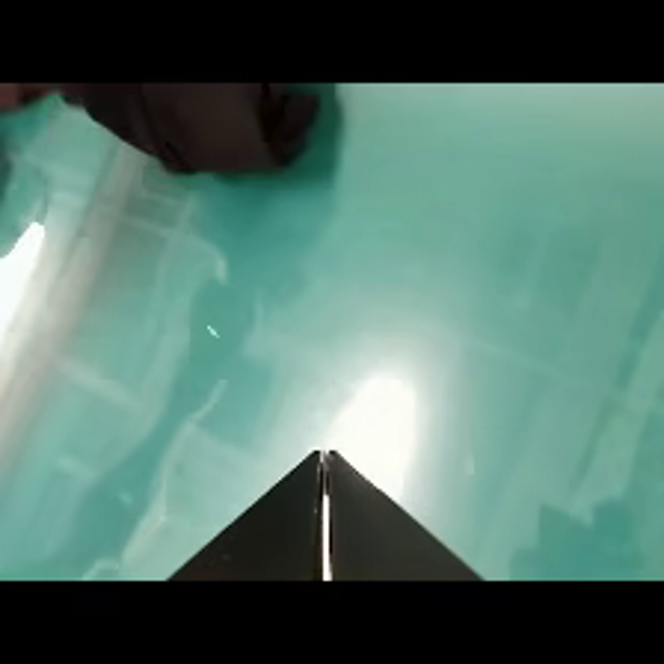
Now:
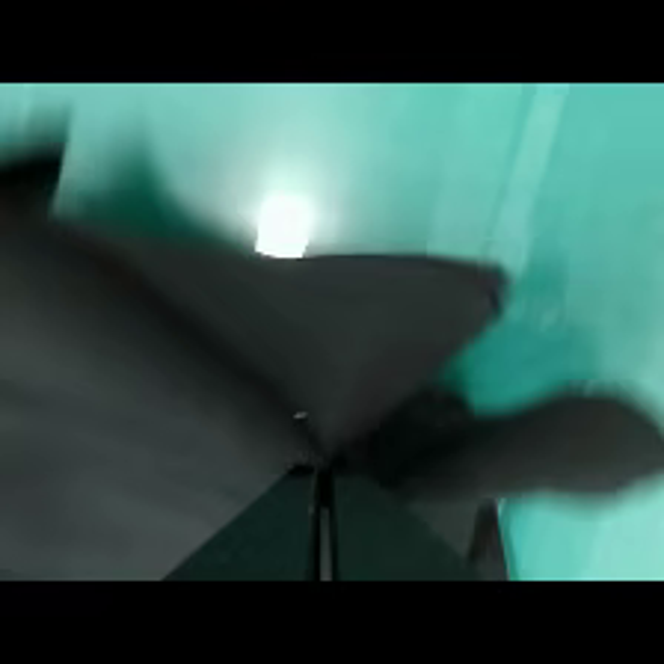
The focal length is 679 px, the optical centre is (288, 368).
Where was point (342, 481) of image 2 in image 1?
on the gripper
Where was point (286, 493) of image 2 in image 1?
on the gripper
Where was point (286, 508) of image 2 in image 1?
on the gripper
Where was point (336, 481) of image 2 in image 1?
on the gripper
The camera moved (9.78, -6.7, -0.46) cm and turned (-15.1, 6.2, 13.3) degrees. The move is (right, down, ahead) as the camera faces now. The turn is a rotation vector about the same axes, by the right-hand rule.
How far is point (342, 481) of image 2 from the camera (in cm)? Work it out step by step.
In image 1: it moves with the camera, so can't triangulate
Depth ≈ 14.5 cm
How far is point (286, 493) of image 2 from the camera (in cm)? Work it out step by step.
In image 1: it moves with the camera, so can't triangulate
Depth ≈ 13.9 cm
